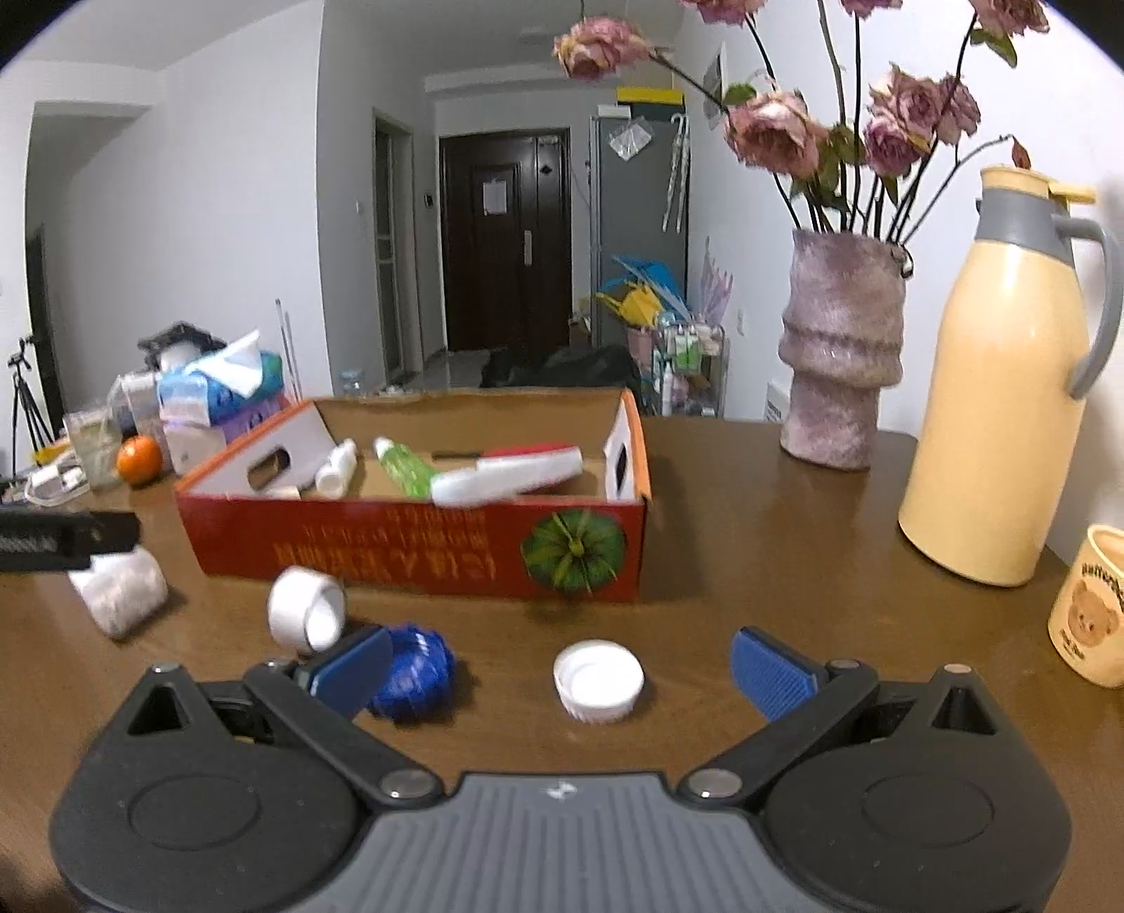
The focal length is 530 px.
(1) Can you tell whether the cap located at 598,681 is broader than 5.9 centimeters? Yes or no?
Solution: no
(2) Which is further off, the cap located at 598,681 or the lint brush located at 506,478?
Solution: the lint brush
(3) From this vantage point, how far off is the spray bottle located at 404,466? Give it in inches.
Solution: approximately 17 inches
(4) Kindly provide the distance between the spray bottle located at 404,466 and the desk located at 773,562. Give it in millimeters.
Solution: approximately 304 millimeters
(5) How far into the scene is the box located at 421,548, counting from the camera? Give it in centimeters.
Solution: approximately 30 centimeters
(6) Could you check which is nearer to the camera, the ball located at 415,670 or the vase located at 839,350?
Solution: the ball
